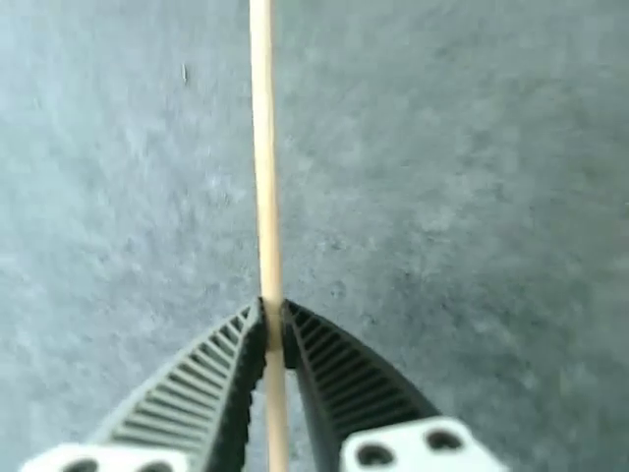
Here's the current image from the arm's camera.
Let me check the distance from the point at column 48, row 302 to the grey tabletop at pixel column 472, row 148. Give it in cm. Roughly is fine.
20 cm.
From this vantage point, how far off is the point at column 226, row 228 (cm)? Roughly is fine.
20 cm.
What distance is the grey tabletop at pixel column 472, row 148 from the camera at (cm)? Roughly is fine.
19 cm.
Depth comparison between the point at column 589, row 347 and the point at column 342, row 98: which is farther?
The point at column 342, row 98.
